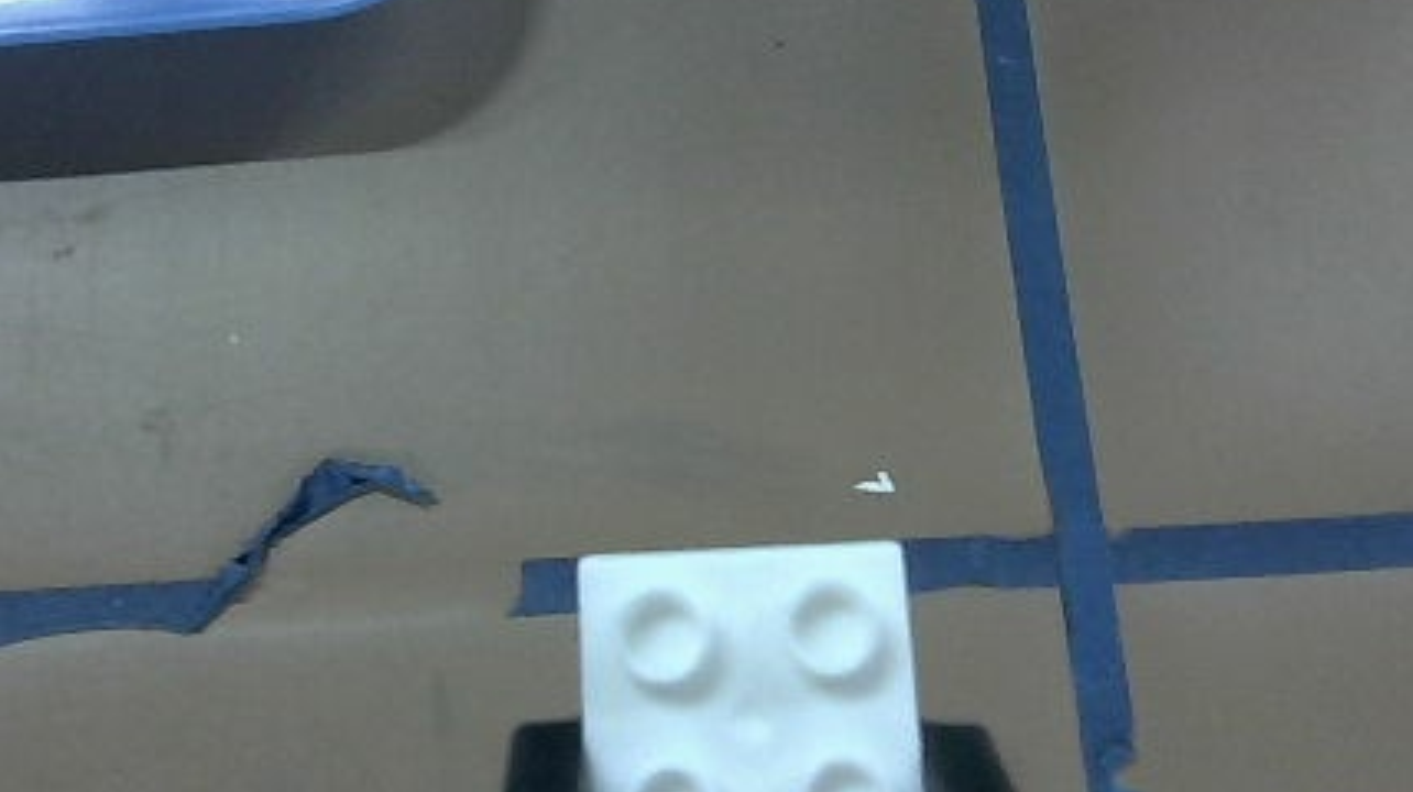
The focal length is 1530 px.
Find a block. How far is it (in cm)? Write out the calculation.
Pixel: (744, 671)
Edges: (584, 732), (917, 715)
Size in the image = √((917 − 584)² + (732 − 715)²) = 333 px
Real size ≈ 3.1 cm
Distance = focal length × real size ÷ size in the image = 1530 × 3.1 ÷ 333 = 14.2 cm
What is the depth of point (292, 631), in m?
0.28
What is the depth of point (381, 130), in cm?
30.4
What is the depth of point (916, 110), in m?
0.30
